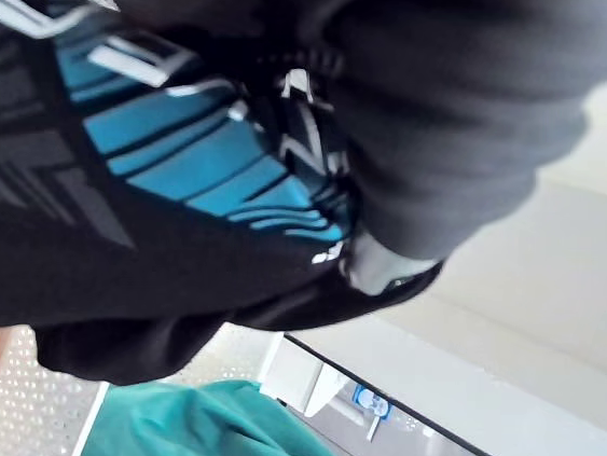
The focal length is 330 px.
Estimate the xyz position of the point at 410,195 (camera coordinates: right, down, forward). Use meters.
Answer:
(0.022, -0.006, 0.066)

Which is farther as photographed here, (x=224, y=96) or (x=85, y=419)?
(x=85, y=419)

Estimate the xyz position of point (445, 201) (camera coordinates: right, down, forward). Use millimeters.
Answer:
(28, -5, 65)

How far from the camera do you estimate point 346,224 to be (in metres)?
0.078

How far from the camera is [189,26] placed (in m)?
0.068

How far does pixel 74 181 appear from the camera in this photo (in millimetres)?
61

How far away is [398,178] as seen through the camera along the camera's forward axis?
0.065m

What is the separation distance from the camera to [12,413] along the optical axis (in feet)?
0.821

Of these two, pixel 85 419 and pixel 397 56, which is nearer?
pixel 397 56

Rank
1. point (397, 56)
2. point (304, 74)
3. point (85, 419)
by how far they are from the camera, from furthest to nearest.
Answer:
point (85, 419)
point (304, 74)
point (397, 56)

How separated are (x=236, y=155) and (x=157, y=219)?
0.069 ft

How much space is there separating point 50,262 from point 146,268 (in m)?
0.018

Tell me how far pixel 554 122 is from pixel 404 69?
0.084ft

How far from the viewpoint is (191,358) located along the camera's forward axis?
11.8 centimetres

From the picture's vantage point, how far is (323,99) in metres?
0.078

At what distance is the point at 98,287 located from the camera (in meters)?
0.075

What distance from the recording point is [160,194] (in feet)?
0.213

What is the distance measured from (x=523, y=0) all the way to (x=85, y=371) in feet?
0.520

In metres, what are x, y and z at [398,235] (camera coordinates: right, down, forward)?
(0.021, 0.002, 0.073)

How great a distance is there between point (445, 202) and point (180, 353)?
99mm

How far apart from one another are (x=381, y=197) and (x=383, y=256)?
0.052 ft

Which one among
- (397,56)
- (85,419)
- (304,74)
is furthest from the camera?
(85,419)

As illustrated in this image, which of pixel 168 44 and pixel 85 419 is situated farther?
pixel 85 419
